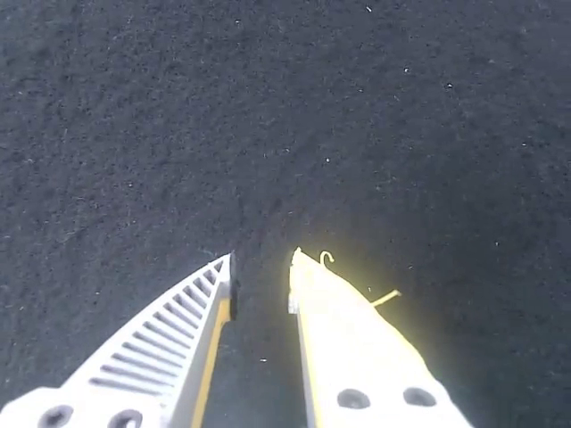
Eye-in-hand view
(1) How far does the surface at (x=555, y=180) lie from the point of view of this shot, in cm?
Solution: Measured from the camera, the surface at (x=555, y=180) is 18.6 centimeters away.
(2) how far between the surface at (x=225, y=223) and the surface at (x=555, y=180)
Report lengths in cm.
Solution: The surface at (x=225, y=223) and the surface at (x=555, y=180) are 15.2 centimeters apart.
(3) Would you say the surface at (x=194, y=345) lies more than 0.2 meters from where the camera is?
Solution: No
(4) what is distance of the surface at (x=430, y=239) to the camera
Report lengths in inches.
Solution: The surface at (x=430, y=239) sits 6.9 inches from the camera.
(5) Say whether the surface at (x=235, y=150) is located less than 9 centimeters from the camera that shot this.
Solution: No
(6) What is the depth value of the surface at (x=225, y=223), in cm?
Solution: From the lens, the surface at (x=225, y=223) is about 17.6 centimeters away.
